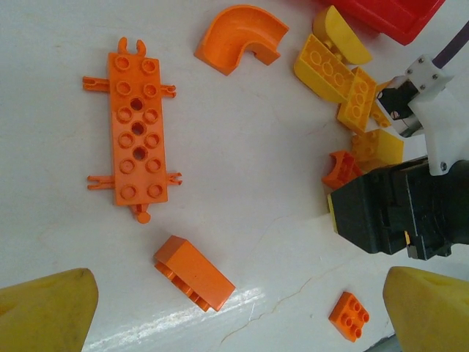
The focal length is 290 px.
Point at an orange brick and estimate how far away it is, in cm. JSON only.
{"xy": [194, 273], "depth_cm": 17.6}
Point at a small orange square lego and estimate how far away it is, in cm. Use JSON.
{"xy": [349, 316], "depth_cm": 26.1}
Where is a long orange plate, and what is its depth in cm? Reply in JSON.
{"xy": [135, 132], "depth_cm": 18.6}
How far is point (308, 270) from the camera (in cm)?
25.7
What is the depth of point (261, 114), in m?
0.250
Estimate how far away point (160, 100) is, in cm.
19.0
